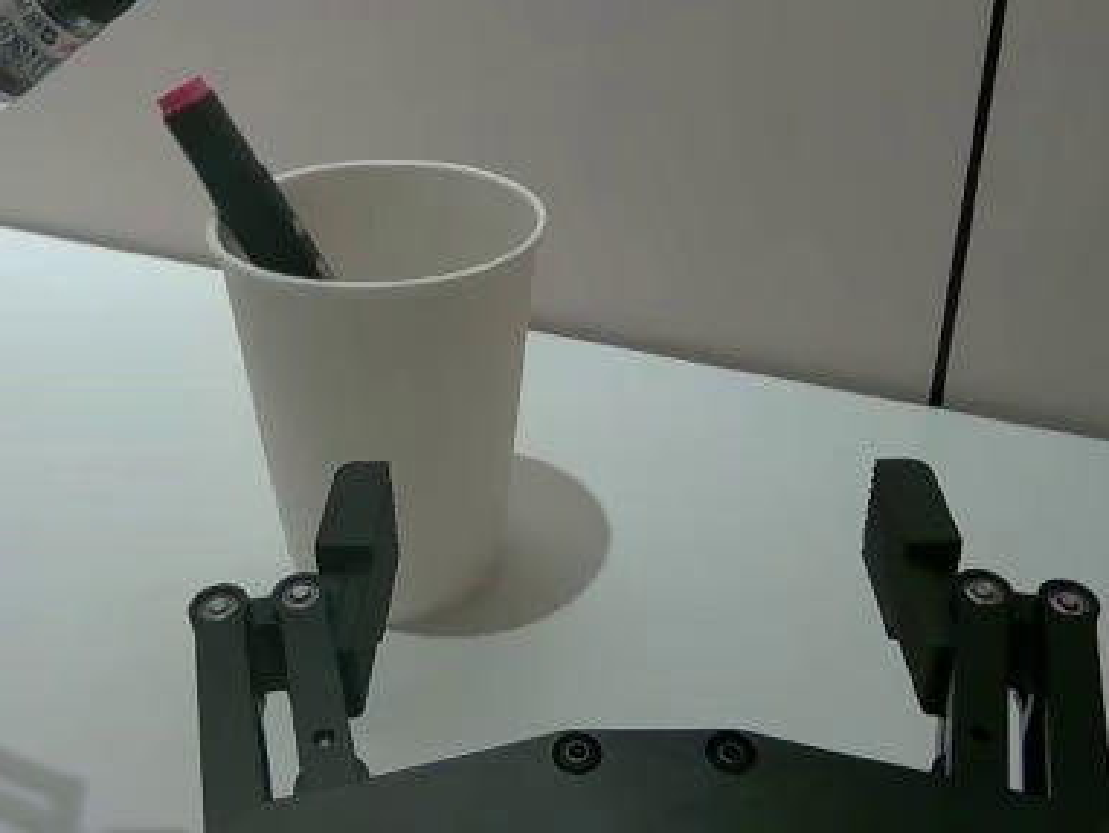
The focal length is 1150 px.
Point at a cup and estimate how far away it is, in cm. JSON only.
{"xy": [390, 361], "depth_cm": 27.6}
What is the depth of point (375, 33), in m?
0.47
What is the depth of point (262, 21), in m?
0.49
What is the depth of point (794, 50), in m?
0.41
